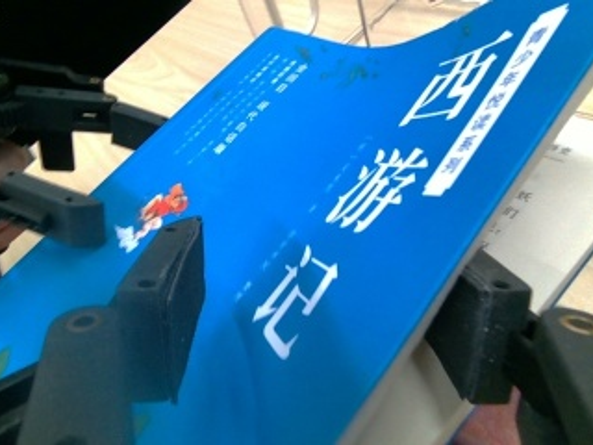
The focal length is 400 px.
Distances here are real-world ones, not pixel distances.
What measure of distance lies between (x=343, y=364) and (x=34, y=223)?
0.129 meters

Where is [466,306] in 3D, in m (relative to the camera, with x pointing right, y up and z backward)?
(0.031, -0.015, -0.076)

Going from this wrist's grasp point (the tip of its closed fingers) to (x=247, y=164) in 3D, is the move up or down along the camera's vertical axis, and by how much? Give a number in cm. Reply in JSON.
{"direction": "up", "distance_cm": 2.9}

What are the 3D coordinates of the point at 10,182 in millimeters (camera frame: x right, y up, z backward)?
(-107, 15, -142)

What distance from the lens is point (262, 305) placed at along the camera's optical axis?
0.114 metres

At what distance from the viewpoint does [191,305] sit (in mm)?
83

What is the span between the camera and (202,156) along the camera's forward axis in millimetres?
167

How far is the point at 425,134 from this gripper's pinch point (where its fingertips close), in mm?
48

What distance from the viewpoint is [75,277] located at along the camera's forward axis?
153 mm

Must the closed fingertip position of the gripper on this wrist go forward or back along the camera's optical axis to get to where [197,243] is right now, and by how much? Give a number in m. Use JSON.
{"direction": "back", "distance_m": 0.024}

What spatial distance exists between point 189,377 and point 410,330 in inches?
2.26

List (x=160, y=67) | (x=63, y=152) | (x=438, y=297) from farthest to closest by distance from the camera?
1. (x=160, y=67)
2. (x=63, y=152)
3. (x=438, y=297)

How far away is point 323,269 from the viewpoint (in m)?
0.109

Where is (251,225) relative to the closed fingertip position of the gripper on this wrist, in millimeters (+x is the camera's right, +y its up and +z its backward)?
(-16, 5, -22)

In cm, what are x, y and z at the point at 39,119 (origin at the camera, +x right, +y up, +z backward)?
(-13.2, 5.3, -19.7)

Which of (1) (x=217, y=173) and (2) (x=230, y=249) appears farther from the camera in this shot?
(1) (x=217, y=173)

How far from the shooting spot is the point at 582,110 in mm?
231

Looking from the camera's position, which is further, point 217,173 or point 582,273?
point 582,273

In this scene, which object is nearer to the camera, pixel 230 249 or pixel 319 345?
pixel 319 345

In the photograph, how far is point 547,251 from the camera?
0.107m

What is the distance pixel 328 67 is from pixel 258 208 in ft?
0.229

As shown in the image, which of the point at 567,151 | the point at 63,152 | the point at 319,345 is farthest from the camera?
the point at 63,152

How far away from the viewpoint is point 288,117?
15.8 centimetres

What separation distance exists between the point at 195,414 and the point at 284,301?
3.7 centimetres

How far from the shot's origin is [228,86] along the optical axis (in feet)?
0.612

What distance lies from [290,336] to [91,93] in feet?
0.587

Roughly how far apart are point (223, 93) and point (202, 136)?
2.5cm
